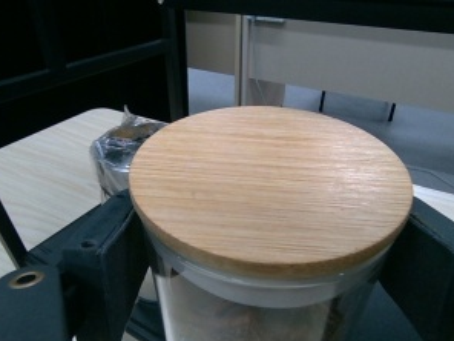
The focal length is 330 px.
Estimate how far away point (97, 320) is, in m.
0.07
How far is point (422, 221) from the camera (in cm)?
7.2
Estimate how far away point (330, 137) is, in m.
0.08
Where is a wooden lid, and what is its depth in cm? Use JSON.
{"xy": [272, 191], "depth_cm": 6.3}
